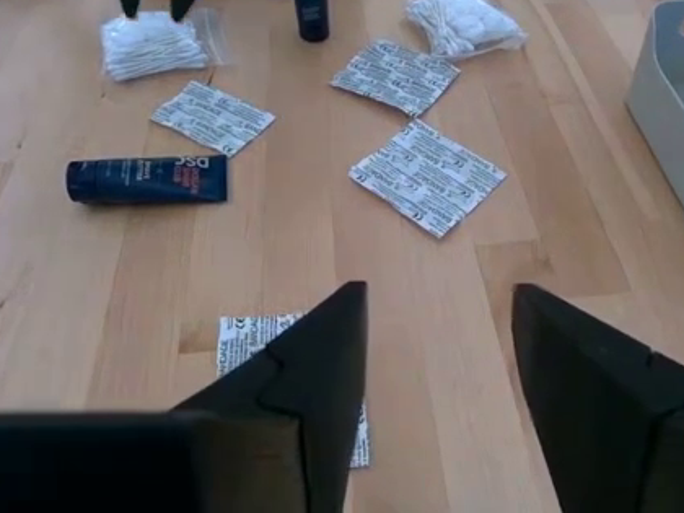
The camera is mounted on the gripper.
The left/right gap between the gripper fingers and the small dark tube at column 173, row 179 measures seventeen centimetres left.
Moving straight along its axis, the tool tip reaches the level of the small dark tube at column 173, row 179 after twenty-six centimetres.
